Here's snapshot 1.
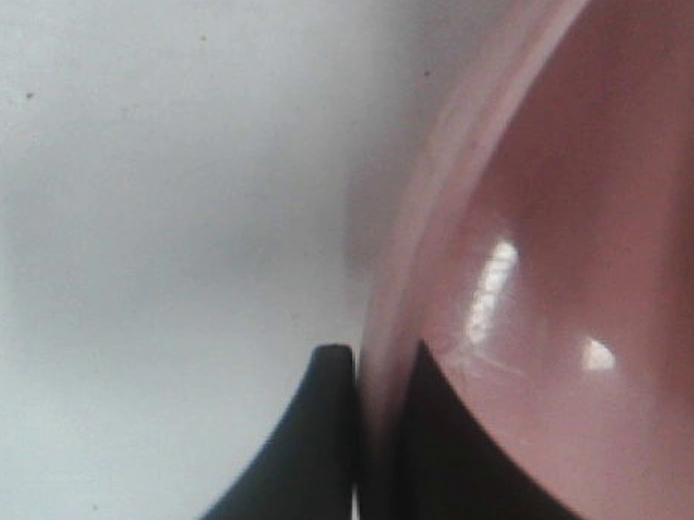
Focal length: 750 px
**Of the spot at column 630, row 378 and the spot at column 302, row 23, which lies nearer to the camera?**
The spot at column 302, row 23 is nearer the lens.

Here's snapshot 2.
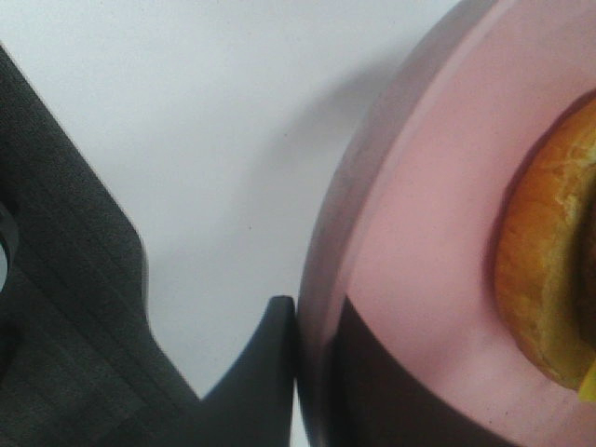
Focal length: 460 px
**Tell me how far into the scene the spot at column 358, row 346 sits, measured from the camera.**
Depth: 0.088m.

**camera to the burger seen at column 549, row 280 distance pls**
The burger seen at column 549, row 280 sits about 0.133m away.

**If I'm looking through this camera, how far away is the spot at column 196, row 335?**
That's 0.249m.

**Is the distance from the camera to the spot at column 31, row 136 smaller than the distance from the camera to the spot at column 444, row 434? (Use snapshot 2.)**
no

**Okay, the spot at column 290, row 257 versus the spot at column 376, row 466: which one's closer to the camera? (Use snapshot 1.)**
the spot at column 376, row 466

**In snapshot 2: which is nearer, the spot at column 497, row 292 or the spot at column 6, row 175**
It's the spot at column 497, row 292.

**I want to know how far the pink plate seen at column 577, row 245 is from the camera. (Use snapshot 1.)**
About 0.134m.

